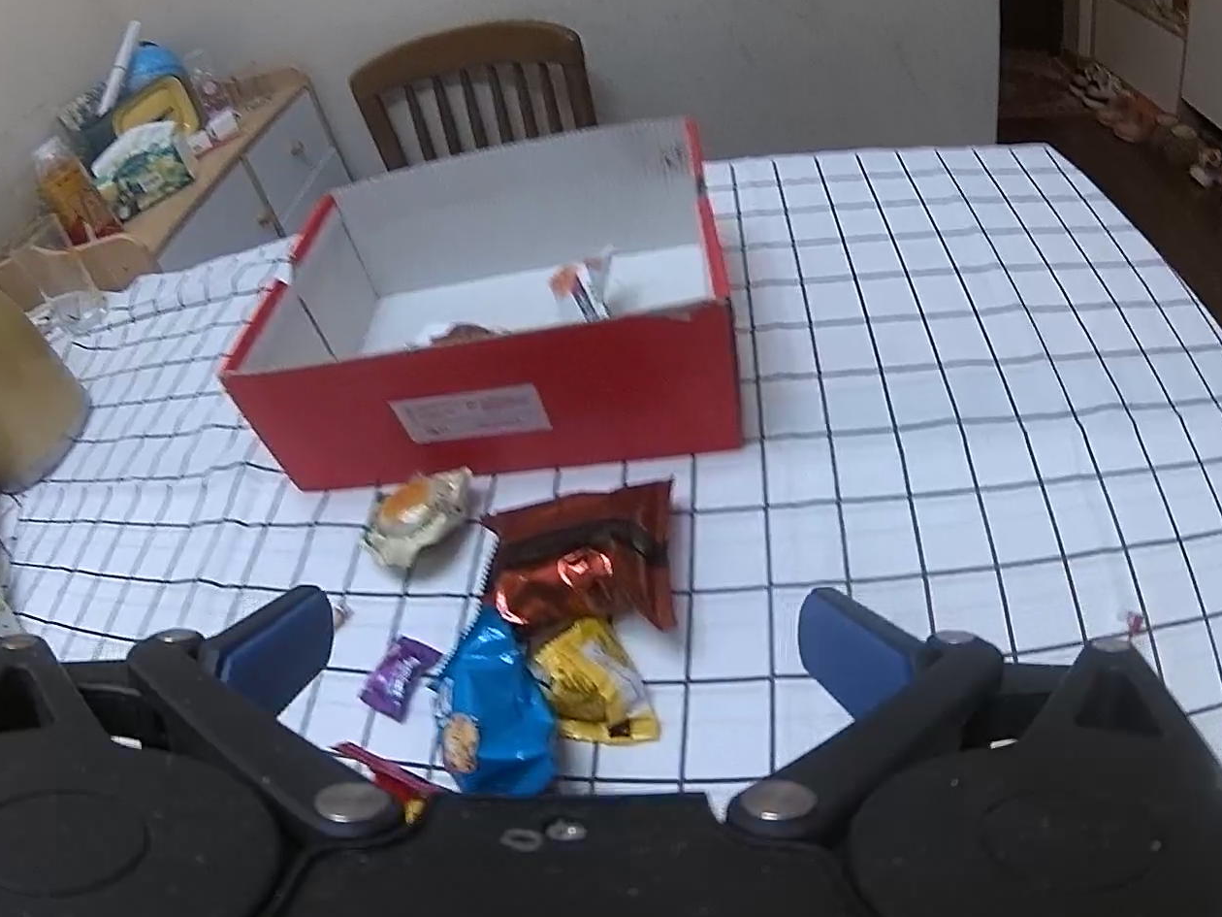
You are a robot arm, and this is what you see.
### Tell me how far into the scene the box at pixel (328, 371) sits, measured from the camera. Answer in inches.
Close to 13.9 in.

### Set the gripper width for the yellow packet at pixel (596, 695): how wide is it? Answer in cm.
Looks like 3.8 cm.

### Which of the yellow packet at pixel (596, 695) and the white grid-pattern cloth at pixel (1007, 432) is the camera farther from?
The farther one is the white grid-pattern cloth.

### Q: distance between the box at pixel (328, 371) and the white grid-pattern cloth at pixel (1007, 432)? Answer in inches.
Estimated: 14.3 in.

